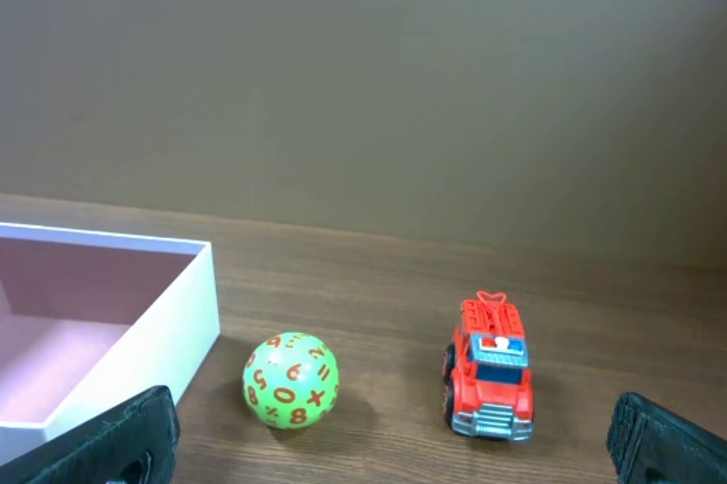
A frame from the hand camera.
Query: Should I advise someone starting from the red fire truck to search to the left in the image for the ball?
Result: yes
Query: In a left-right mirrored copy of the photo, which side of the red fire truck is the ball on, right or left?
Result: right
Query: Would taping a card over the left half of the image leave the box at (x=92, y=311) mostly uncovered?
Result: no
